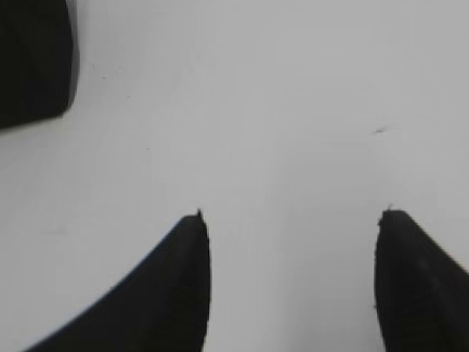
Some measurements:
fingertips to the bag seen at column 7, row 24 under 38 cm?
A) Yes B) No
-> A
